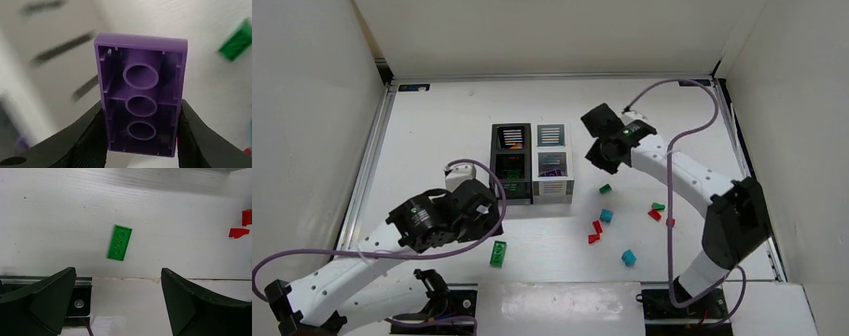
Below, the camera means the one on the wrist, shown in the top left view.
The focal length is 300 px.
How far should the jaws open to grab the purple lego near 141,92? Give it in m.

0.032 m.

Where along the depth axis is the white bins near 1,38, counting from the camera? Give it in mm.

163 mm.

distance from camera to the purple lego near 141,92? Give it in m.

0.120 m.

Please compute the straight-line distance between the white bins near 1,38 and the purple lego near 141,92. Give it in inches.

3.7 in.

